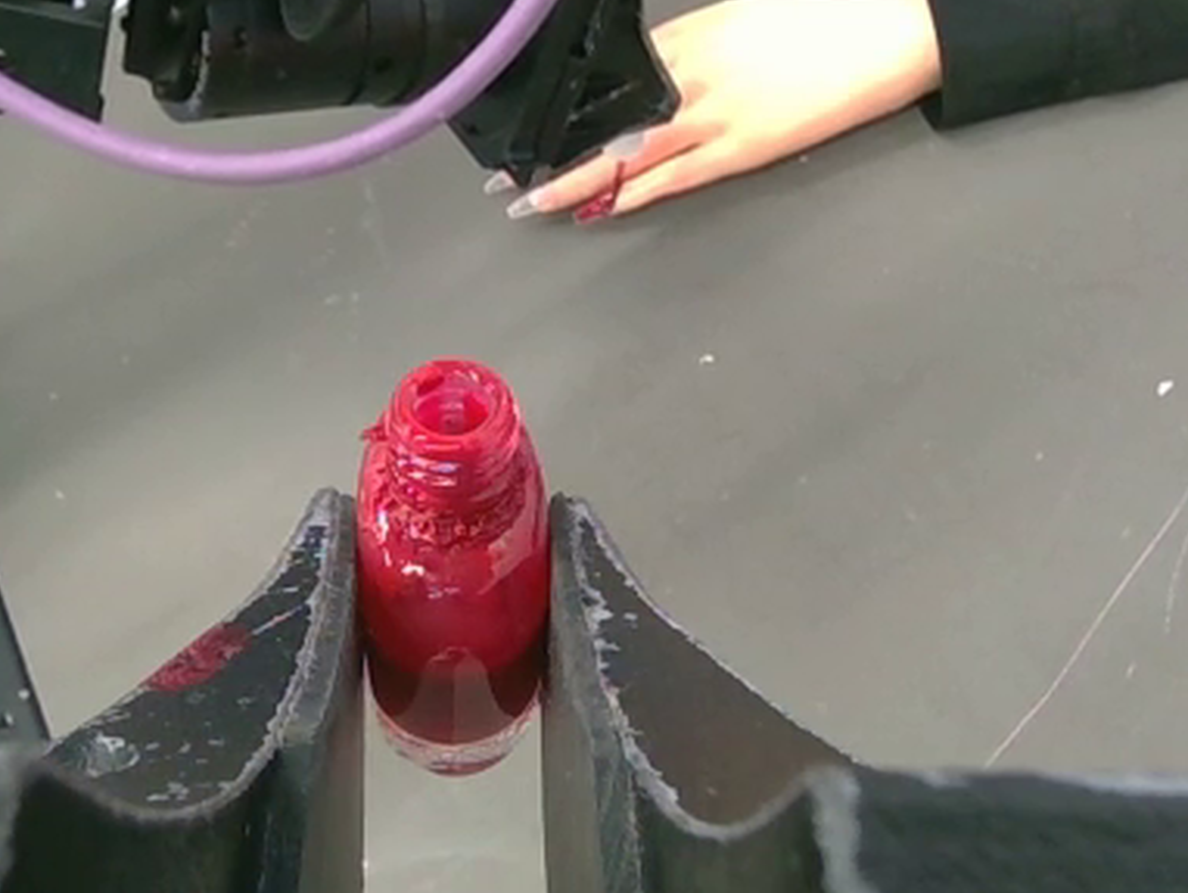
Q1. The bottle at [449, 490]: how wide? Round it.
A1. 2 cm.

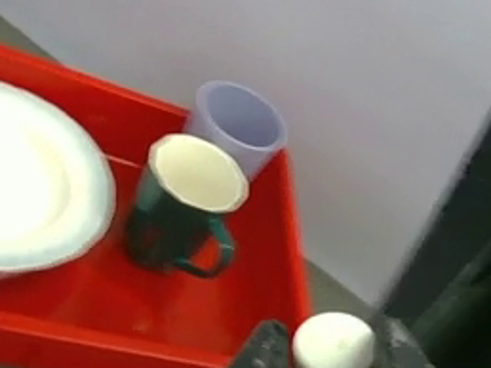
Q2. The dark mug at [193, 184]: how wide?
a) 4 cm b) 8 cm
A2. b) 8 cm

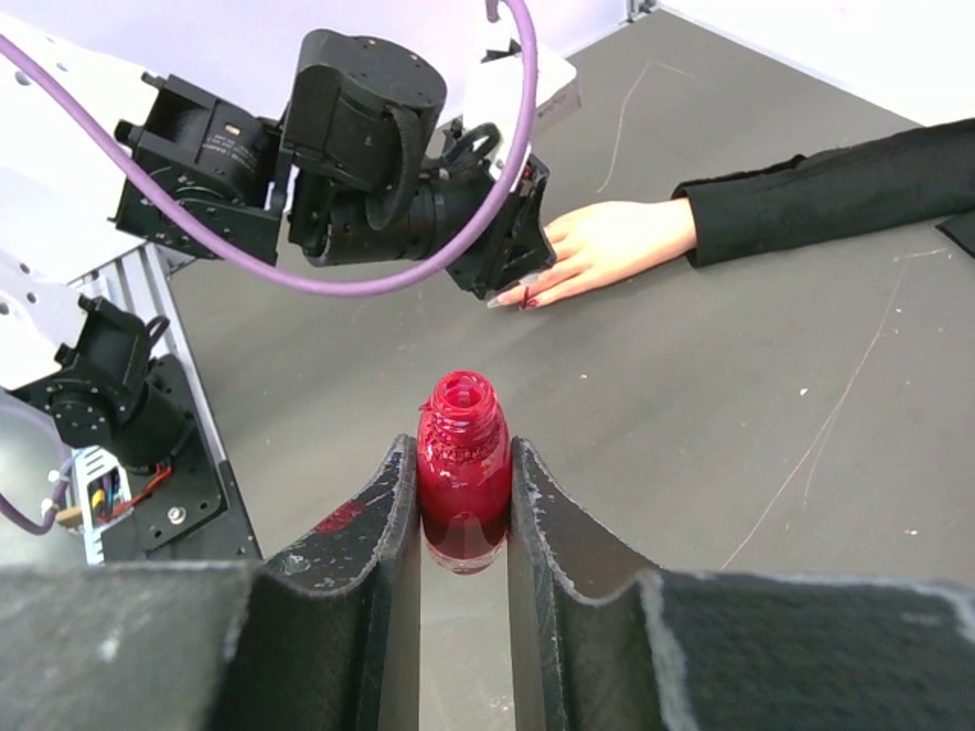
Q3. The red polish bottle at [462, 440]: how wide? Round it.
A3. 2 cm.

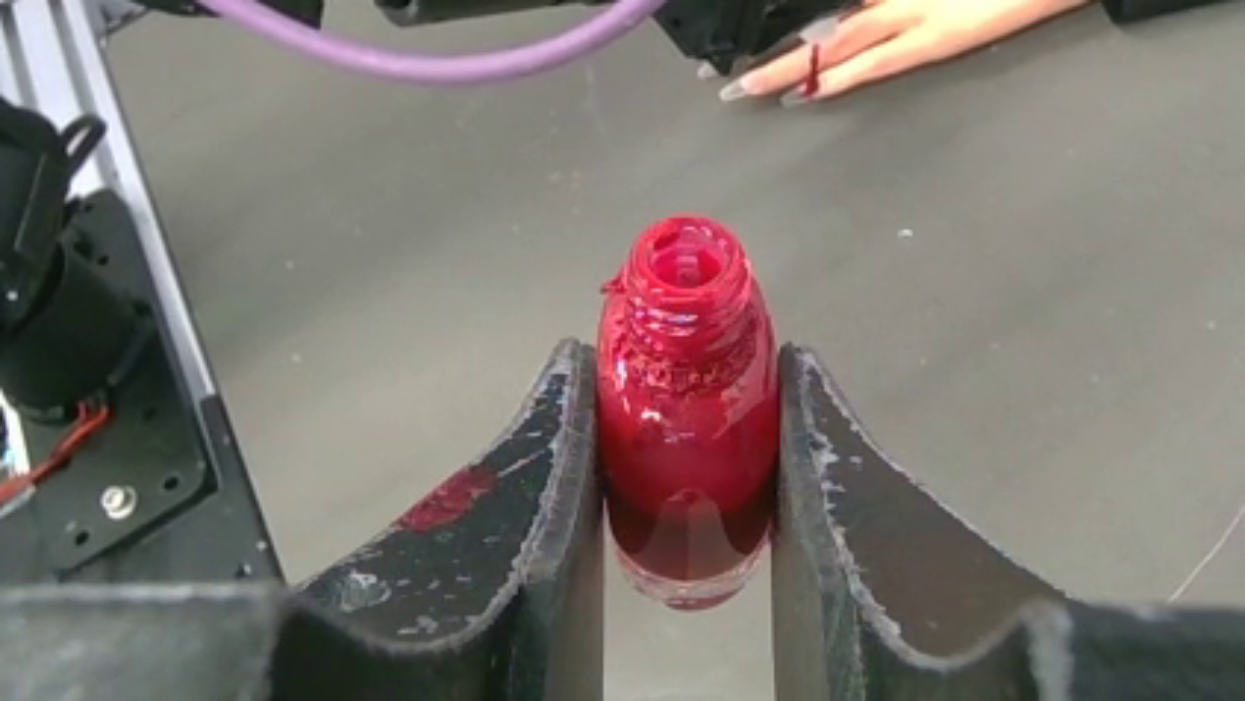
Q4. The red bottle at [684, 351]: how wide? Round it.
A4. 2 cm.

